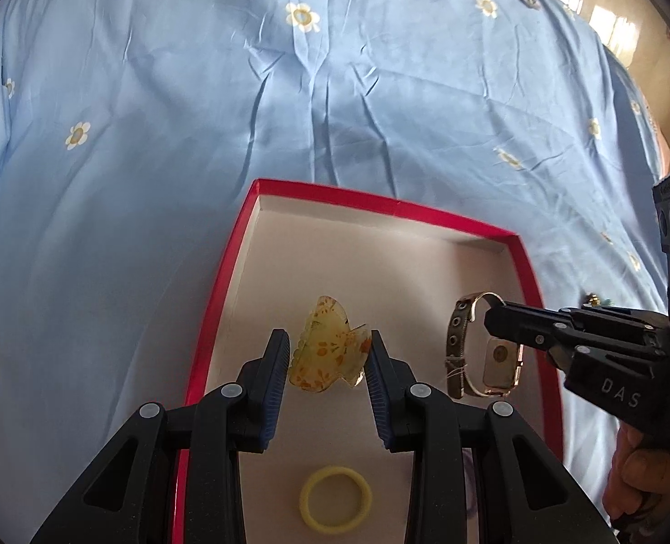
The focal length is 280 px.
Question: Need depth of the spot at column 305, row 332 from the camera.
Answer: 11.7 centimeters

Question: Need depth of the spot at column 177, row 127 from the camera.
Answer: 24.9 centimeters

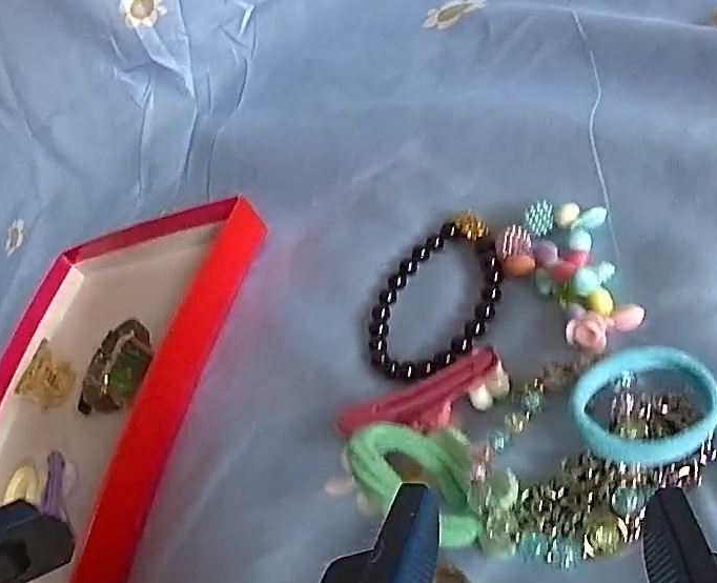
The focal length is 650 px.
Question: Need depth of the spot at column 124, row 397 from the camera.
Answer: 33.0 centimeters

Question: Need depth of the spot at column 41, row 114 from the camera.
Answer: 66.1 centimeters

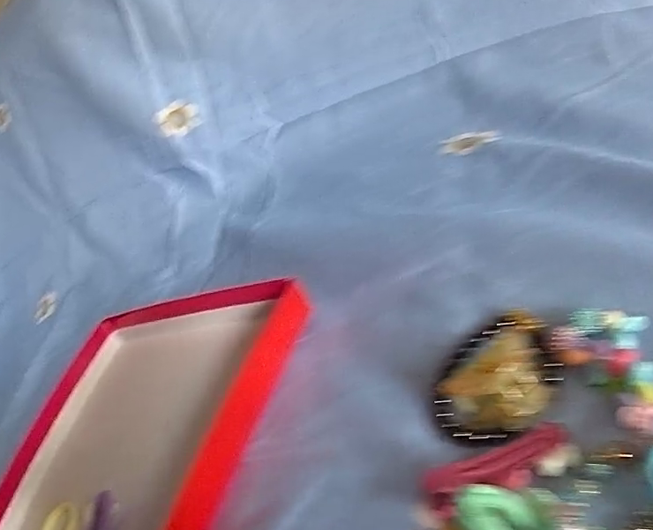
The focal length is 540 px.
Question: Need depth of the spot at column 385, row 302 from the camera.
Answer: 31.6 centimeters

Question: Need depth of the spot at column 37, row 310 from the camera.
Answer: 70.3 centimeters

